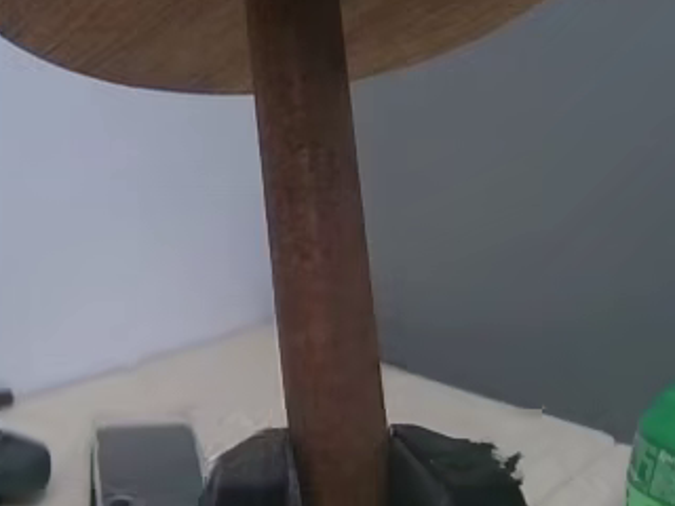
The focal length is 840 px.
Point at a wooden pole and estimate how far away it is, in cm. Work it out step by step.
Pixel: (311, 186)
Edges: (287, 408), (382, 398)
Size in pixels = √((382 - 287)² + (408 - 398)²) = 96 px
Real size ≈ 1.1 cm
Depth = focal length · real size / size in pixels = 840 · 1.1 / 96 = 9.6 cm
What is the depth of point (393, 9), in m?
0.127
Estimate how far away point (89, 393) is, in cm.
76.3
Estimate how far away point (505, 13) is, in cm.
13.1
